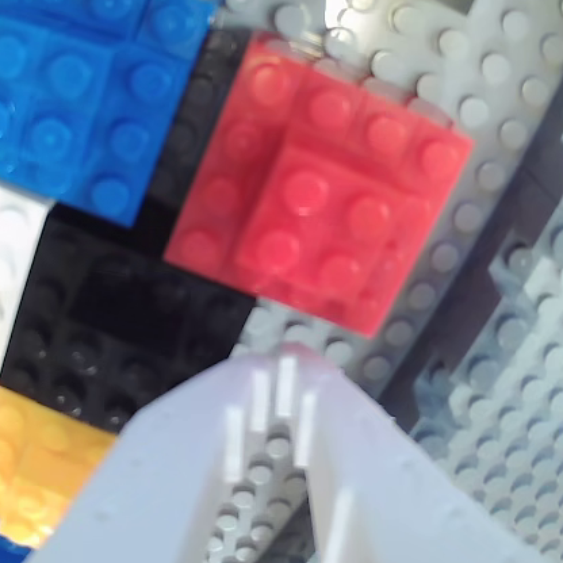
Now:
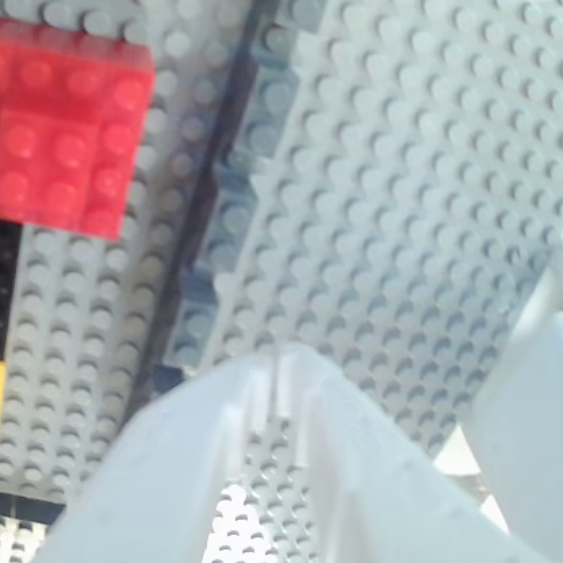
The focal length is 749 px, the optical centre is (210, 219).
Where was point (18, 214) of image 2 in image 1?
[257, 284]
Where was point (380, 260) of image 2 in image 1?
out of view
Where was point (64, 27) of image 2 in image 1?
[347, 63]
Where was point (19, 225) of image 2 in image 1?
[251, 298]
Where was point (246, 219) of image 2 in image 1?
[522, 340]
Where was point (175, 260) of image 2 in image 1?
[404, 365]
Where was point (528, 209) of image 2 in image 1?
out of view
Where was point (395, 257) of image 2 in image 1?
out of view
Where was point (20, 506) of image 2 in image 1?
out of view
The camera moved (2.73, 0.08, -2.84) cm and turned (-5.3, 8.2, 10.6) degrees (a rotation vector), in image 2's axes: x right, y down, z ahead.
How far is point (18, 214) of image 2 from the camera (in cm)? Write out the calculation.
In image 1: (257, 284)
Lens distortion: too large to triangulate
Estimated depth ≈ 12.9 cm
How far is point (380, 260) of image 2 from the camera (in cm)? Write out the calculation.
In image 1: out of view, so can't triangulate
Estimated depth ≈ 17.0 cm
